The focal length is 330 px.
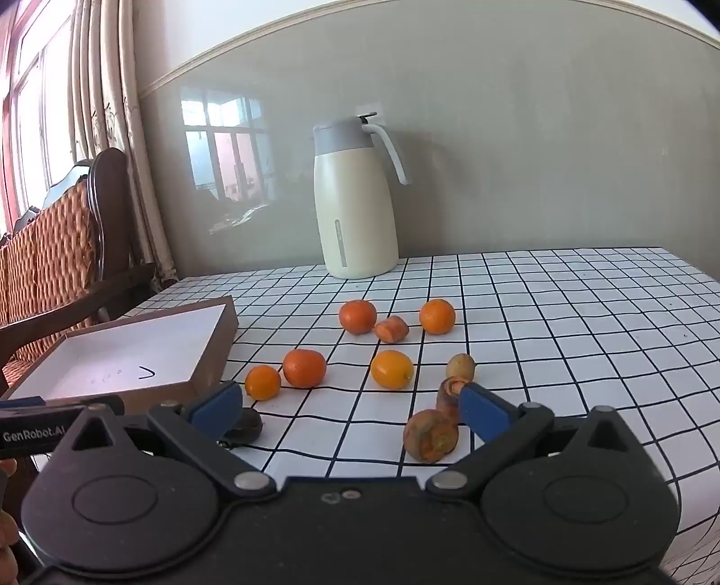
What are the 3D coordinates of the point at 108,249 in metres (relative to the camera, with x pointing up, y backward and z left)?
(0.137, -0.660, 0.601)

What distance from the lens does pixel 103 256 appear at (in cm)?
64.9

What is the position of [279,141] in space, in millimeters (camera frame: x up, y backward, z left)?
(346, -637, 154)

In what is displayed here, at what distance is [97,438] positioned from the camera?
0.210 feet

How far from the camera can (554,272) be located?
45.3 cm

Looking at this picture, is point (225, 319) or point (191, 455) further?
point (225, 319)

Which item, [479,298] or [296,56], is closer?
[479,298]

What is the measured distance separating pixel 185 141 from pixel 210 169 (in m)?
0.115

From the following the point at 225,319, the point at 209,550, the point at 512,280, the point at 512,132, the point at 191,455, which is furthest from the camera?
the point at 512,132

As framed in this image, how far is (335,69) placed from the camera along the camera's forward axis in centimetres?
54.9

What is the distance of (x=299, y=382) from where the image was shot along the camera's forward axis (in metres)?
0.291

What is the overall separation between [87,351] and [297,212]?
49.6 centimetres

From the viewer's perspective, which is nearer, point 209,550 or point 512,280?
point 209,550

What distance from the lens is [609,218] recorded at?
51.3 cm

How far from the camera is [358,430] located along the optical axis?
24.0 cm

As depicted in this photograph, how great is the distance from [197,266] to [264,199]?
10.88 inches

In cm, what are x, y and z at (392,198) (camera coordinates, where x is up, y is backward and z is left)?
(20.6, -62.5, -7.7)

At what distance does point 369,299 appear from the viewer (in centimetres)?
47.7

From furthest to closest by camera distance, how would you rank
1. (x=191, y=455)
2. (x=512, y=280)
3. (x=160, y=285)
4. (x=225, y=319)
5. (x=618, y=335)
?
(x=160, y=285)
(x=512, y=280)
(x=225, y=319)
(x=618, y=335)
(x=191, y=455)

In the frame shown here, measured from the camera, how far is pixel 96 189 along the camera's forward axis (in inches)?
23.98

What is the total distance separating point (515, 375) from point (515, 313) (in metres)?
0.123

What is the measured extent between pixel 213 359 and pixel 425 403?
8.31 inches

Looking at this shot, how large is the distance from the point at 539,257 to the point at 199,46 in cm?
91.7
